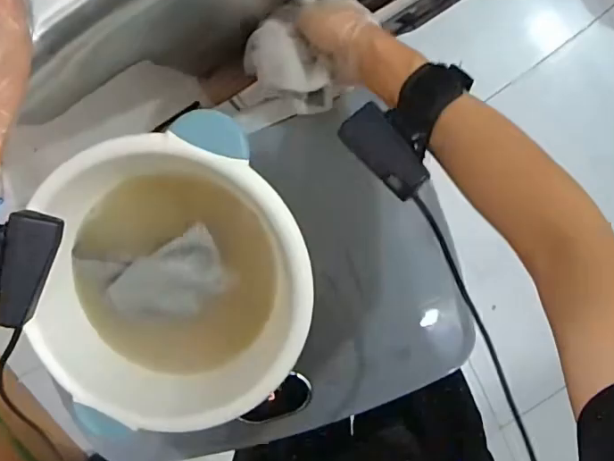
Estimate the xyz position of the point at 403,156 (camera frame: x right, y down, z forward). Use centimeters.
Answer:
(7.0, -5.1, 38.8)

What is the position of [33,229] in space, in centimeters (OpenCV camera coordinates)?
(-15.9, 0.2, 29.4)

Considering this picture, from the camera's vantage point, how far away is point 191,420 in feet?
1.47

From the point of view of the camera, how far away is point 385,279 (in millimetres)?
515

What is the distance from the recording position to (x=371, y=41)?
0.39 meters

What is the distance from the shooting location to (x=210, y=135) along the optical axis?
1.347ft

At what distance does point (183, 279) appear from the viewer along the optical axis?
47.5 centimetres

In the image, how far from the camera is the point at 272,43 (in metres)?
0.45

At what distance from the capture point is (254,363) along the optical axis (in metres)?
0.45

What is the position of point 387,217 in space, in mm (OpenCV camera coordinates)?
(74, -11, 502)

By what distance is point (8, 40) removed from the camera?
0.26 meters

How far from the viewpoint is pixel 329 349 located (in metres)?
0.53
